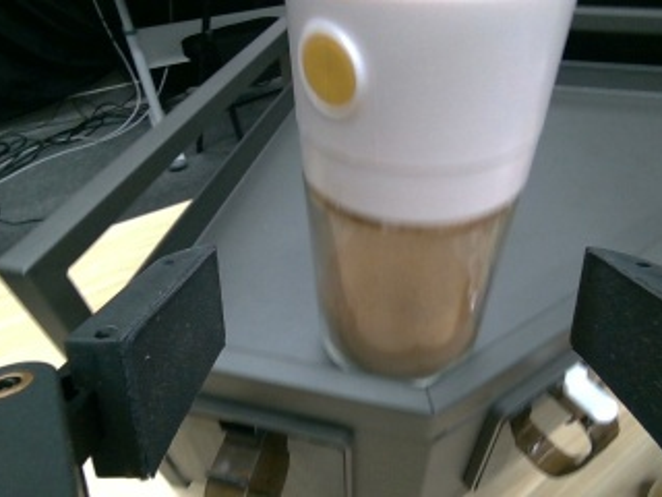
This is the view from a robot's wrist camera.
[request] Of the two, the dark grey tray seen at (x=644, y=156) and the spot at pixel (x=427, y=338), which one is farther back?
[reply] the dark grey tray seen at (x=644, y=156)
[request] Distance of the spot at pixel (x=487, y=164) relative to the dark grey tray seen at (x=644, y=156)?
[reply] ~9.6 inches
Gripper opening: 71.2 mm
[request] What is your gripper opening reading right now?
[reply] My gripper opening reads 71.2 mm.
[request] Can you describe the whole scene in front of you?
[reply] A container with a white upper part and a clear lower part holding something brown stands near the corner of a grey surface, between two black gripper jaws. A grey rail runs along the left side of the surface. Behind it on the left are a dark floor area with tangled cables and a pale pole.
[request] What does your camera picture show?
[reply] It shows a white and clear container with brown contents standing on a grey surface, with the black jaws of a gripper on either side.
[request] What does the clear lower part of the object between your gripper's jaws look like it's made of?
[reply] Glass or clear plastic
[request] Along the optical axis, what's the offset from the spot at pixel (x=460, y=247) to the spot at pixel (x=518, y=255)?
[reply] ~4.5 inches
